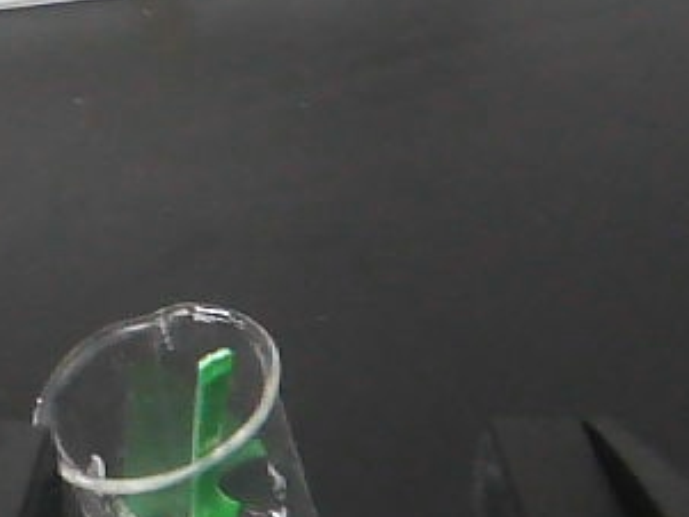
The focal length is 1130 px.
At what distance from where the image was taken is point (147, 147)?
41.9cm

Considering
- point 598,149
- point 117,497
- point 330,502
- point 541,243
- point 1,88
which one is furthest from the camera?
point 1,88

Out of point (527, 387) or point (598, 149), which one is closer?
point (527, 387)

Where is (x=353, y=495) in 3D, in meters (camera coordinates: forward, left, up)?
(0.272, -0.002, -0.056)

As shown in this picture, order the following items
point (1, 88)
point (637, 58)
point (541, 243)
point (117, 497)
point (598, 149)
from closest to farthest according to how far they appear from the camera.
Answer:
point (117, 497) < point (541, 243) < point (598, 149) < point (637, 58) < point (1, 88)

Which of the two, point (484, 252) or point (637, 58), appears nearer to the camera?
point (484, 252)

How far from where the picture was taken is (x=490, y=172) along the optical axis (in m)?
0.37

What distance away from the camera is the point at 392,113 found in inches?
15.96

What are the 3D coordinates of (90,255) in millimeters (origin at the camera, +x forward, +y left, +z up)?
(373, 85, 1)

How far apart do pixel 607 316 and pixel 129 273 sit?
0.15 m

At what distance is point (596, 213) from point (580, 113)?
56mm

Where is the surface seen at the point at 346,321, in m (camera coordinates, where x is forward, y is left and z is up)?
(0.322, -0.001, -0.018)

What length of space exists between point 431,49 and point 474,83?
0.113 feet

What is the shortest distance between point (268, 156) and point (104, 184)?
0.203 ft

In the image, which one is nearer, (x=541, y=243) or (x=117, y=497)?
(x=117, y=497)

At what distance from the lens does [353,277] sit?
337 mm

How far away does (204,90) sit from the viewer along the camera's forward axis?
0.45 m

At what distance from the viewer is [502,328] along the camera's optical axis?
30.9cm

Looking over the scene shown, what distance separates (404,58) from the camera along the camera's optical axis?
43.4 cm

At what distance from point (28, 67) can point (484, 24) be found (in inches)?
7.98

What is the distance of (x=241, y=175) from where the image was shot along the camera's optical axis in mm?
393

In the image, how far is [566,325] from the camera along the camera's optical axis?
30.5cm

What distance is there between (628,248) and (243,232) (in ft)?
0.39
